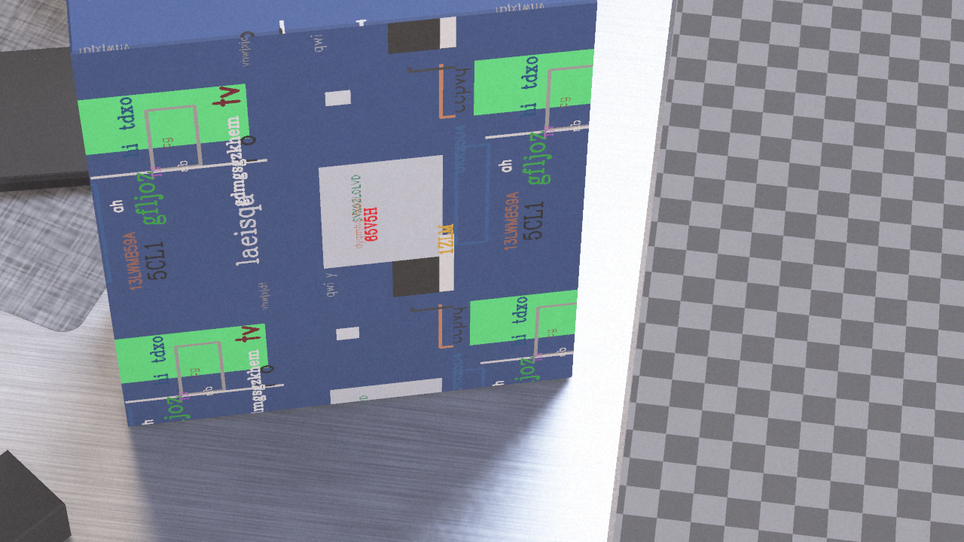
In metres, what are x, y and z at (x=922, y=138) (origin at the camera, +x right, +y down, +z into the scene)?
(0.307, -0.093, 1.987)

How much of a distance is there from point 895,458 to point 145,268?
92.7 cm

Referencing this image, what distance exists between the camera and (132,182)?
0.95 metres

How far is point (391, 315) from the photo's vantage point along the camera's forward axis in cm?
103.4

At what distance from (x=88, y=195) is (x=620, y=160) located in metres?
0.21

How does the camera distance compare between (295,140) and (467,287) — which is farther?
(467,287)

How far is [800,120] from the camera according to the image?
199.5 centimetres

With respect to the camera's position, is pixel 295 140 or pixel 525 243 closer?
pixel 295 140

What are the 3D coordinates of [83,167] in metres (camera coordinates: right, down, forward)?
(-0.158, -0.041, 1.131)

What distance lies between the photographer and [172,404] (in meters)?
1.06

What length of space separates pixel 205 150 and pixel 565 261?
14.9cm

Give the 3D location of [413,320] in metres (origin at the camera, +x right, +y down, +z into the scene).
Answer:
(-0.025, 0.018, 1.039)

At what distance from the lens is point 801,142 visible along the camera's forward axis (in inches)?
78.07

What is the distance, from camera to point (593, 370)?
1.09m

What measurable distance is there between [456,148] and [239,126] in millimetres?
75

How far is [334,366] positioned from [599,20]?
0.730 feet

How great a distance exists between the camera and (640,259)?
1118 millimetres

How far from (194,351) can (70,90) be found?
17.0 cm

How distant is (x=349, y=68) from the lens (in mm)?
922

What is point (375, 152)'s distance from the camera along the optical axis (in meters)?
0.96

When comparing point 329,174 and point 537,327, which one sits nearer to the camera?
point 329,174
